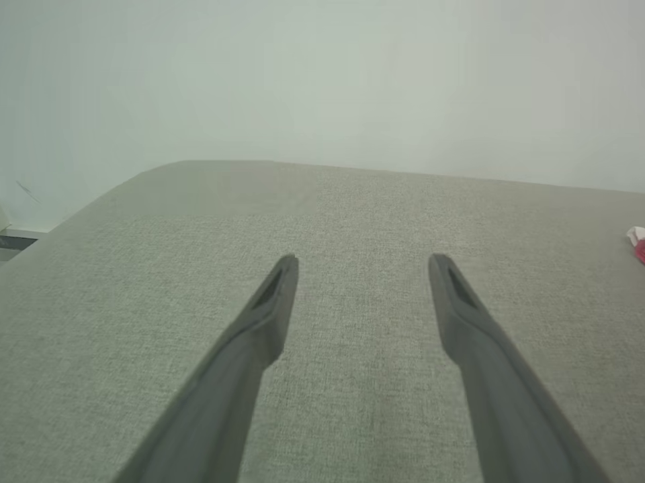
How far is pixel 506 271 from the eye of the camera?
9.24 inches

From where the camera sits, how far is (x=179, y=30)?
0.554m

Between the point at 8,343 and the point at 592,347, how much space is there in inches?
14.54

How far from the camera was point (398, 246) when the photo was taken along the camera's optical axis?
0.871 ft

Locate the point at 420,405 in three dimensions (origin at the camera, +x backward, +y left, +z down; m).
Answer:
(-0.162, -0.051, 0.087)

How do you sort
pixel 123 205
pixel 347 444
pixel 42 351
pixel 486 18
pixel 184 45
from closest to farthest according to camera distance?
pixel 347 444, pixel 42 351, pixel 123 205, pixel 486 18, pixel 184 45

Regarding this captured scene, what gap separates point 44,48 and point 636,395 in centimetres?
90.8

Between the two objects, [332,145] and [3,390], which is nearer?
[3,390]

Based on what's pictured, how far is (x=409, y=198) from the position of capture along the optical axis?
340 millimetres

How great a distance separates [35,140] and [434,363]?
875 mm

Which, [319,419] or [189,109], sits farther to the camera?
[189,109]

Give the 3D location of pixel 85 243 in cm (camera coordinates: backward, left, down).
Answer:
(-30.6, 20.9, 0.2)

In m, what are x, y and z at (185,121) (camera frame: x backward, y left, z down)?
(-0.632, 0.250, -0.221)

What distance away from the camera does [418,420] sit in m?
0.156

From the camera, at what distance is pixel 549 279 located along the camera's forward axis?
0.740ft

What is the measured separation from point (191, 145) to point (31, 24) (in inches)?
12.64

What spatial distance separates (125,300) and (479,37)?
57.1 cm

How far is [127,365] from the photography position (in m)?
0.193

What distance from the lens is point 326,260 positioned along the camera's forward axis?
0.255 m

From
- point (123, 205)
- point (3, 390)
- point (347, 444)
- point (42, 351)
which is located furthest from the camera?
point (123, 205)

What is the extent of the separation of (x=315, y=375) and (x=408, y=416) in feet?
0.180

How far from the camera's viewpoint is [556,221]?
29.4 cm

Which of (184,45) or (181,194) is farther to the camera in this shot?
(184,45)
